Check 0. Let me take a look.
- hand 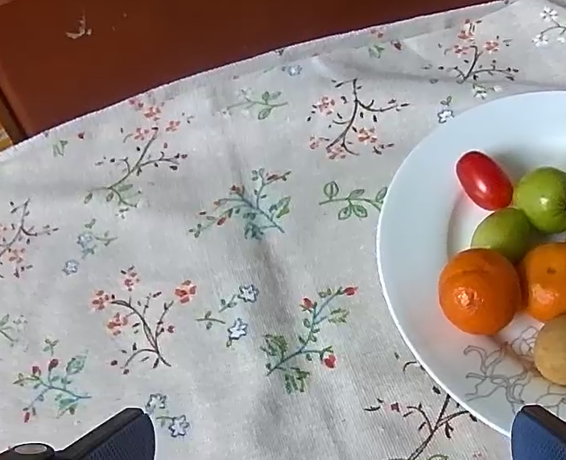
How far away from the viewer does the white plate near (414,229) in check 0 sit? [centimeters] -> 26.1 centimetres
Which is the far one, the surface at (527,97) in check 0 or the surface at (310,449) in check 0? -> the surface at (527,97) in check 0
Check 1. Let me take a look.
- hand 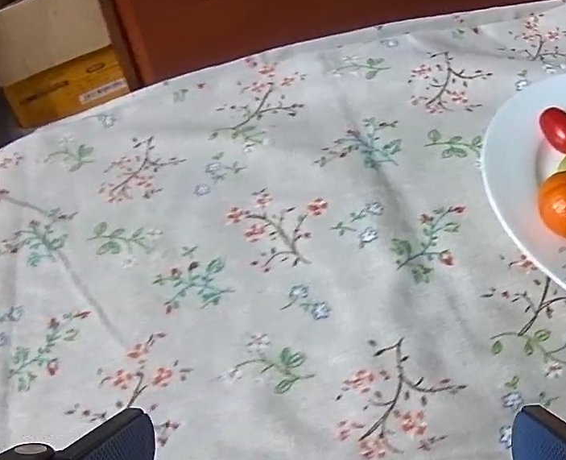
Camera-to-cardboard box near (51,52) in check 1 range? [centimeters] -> 50.3 centimetres
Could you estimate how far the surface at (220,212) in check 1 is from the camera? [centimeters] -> 33.8 centimetres
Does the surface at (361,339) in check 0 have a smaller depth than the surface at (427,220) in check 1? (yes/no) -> yes
